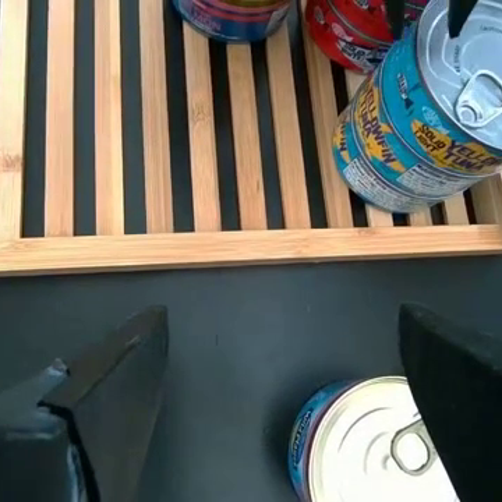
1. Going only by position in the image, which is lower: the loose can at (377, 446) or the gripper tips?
The loose can at (377, 446).
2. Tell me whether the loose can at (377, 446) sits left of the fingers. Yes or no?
No.
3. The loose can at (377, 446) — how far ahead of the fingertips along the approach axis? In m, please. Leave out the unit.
0.076
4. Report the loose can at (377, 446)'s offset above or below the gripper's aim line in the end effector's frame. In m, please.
down: 0.110
